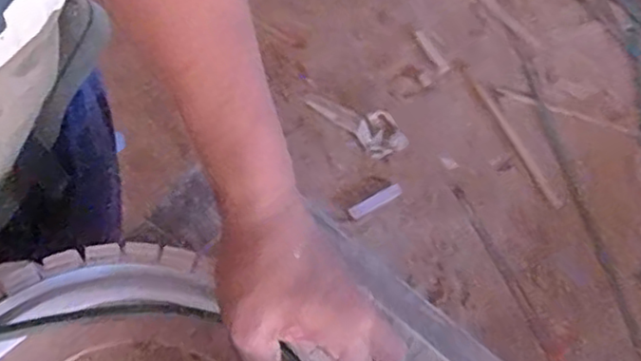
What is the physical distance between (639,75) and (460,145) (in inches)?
17.47

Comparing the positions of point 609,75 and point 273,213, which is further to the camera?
point 609,75

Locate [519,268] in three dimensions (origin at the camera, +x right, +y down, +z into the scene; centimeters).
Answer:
(39.2, 17.5, 137.9)

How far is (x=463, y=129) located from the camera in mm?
1494

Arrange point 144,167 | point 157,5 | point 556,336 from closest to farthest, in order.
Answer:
point 157,5
point 144,167
point 556,336

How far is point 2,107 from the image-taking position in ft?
1.040

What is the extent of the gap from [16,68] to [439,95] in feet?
4.255

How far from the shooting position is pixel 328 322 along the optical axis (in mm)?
375

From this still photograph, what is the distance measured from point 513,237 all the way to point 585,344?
23.6 centimetres

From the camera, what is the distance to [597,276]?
54.36 inches

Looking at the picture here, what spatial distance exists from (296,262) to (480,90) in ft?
4.080

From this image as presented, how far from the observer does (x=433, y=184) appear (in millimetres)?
1447

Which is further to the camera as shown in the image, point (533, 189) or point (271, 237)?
point (533, 189)

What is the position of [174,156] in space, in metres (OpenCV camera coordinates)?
(-0.120, -0.020, 0.536)

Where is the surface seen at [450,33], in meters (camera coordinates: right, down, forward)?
(0.300, -0.344, 1.597)

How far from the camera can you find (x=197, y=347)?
48.2 cm

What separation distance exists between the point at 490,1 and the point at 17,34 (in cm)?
148.2

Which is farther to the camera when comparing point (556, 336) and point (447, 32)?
point (447, 32)

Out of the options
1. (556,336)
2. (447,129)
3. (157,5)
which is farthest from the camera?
(447,129)

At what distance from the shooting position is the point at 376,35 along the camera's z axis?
1.599 meters

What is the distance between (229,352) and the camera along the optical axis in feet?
1.582

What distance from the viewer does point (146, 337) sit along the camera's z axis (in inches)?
18.91

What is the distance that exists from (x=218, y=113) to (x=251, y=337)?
12.6 centimetres
